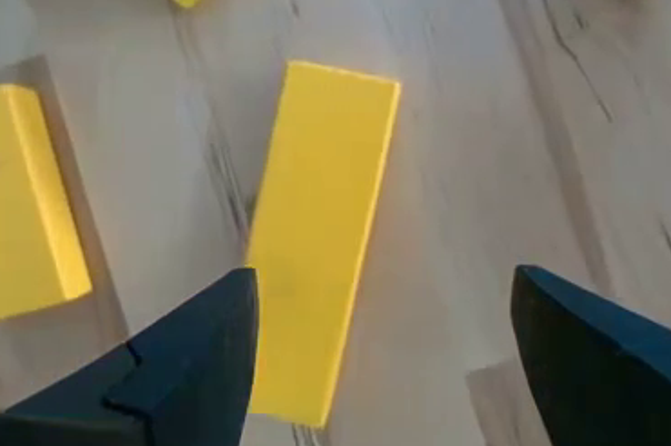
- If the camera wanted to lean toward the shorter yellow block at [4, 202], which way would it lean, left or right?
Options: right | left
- left
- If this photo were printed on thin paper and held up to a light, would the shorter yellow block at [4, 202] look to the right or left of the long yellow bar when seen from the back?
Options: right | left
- right
